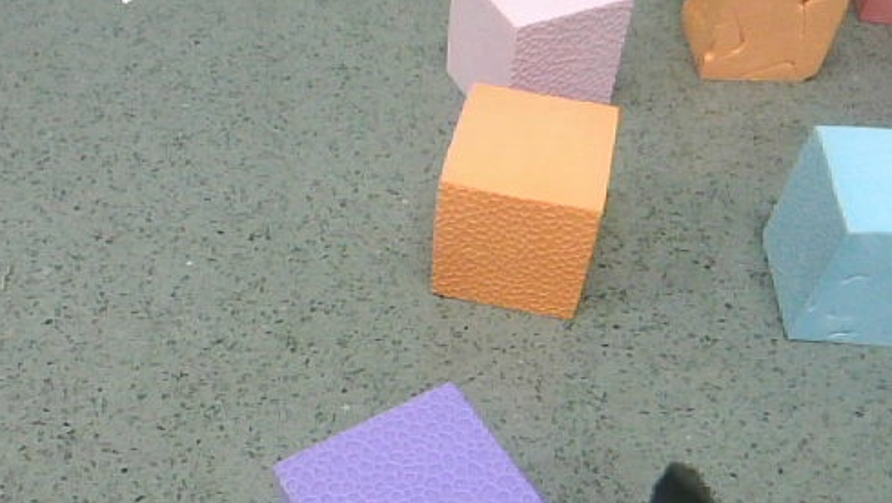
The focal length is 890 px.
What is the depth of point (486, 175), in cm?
32.1
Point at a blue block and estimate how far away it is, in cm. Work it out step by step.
Location: (874, 234)
Edges: (870, 344), (881, 131)
Span in pixels = √((881 − 870)² + (344 − 131)²) = 213 px
Real span ≈ 8.0 cm
Distance = focal length × real span ÷ span in pixels = 890 × 8.0 ÷ 213 = 33.4 cm
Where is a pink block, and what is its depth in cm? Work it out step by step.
Location: (552, 39)
Edges: (448, 42), (623, 42)
Span in pixels = 623 − 448 = 175 px
Real span ≈ 8.4 cm
Distance = focal length × real span ÷ span in pixels = 890 × 8.4 ÷ 175 = 42.7 cm
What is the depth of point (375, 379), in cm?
34.1
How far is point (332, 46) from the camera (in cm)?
47.1
